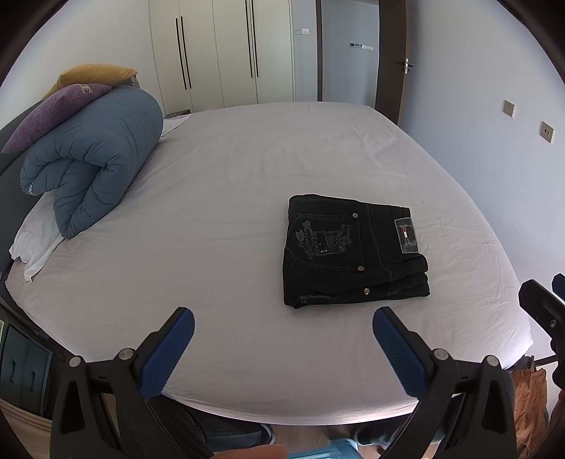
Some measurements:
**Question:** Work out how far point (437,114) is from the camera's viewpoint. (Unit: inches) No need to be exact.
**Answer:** 51 in.

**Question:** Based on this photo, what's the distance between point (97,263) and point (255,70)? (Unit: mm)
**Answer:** 2023 mm.

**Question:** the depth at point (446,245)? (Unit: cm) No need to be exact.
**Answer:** 40 cm.

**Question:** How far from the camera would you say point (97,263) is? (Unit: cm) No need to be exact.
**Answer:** 44 cm.

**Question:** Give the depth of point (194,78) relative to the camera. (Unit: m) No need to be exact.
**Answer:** 1.56 m.

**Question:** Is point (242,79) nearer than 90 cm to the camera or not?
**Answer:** No.

